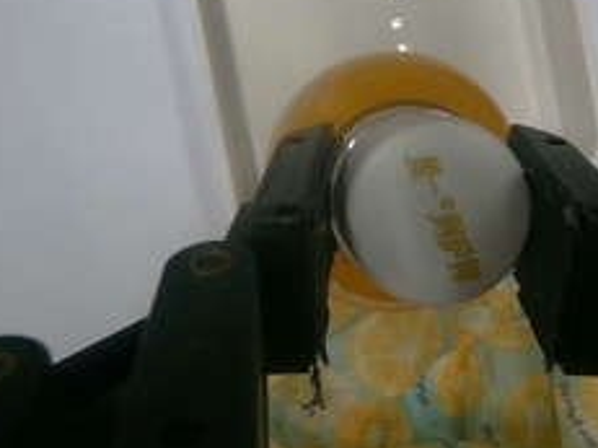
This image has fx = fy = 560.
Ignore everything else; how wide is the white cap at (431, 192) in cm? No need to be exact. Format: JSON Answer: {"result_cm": 3}
